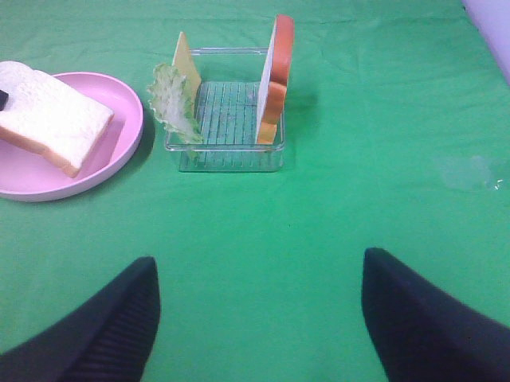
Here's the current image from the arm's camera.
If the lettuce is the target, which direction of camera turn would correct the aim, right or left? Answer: Left.
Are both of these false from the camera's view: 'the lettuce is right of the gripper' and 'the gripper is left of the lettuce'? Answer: Yes.
